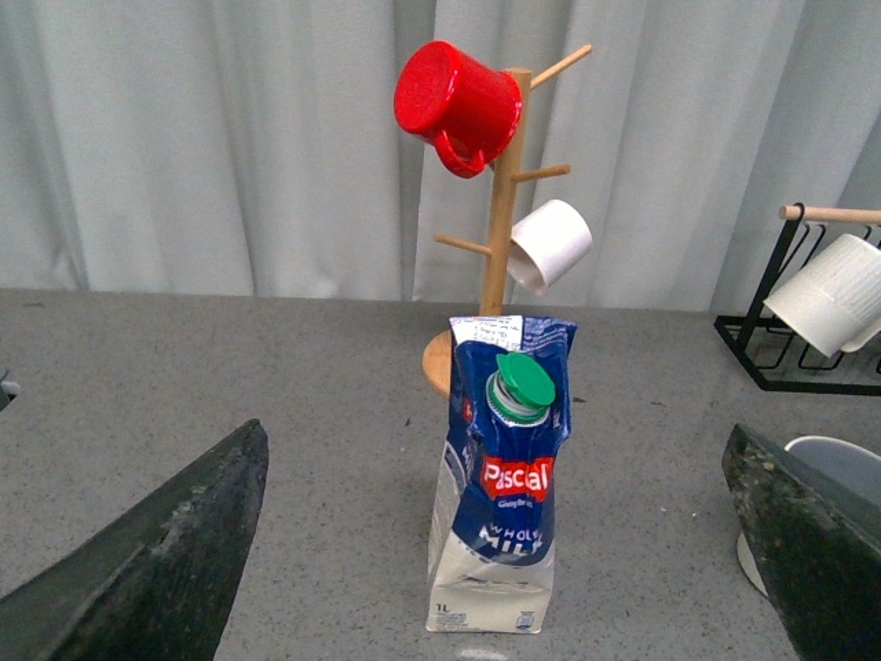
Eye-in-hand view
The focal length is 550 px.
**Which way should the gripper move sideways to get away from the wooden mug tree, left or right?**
left

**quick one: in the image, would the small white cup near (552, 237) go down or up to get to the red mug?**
up

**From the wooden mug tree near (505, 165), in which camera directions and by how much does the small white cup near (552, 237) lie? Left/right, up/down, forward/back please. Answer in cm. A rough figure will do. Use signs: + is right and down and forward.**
5, 5, 5

